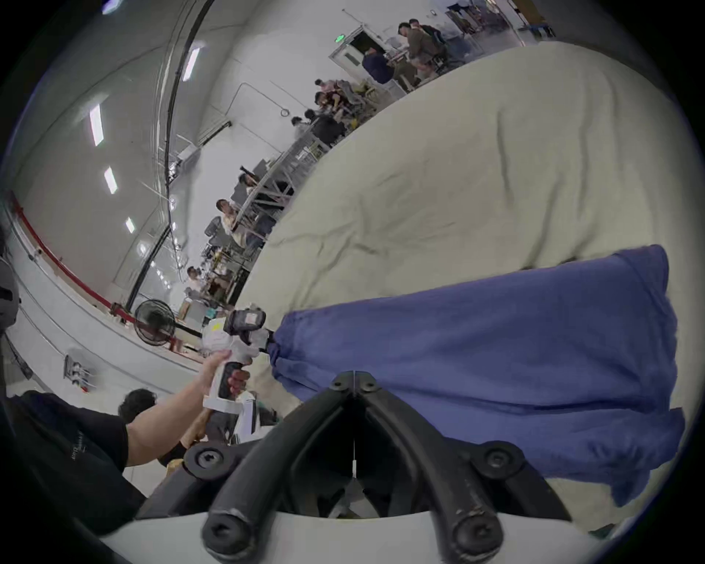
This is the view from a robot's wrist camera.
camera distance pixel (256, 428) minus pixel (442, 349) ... 9.4 inches
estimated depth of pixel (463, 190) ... 10.5 inches
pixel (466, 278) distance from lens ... 8.2 inches
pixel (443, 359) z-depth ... 7.2 inches
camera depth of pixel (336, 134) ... 137.0 inches
